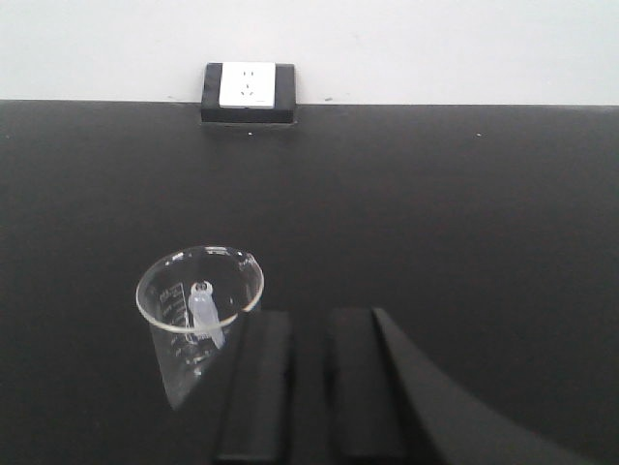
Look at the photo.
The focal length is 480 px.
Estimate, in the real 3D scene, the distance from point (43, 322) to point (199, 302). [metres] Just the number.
0.180
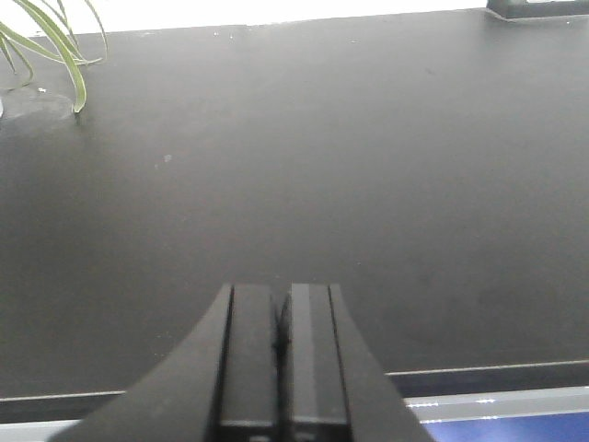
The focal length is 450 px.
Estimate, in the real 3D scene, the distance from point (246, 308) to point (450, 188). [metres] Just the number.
0.310
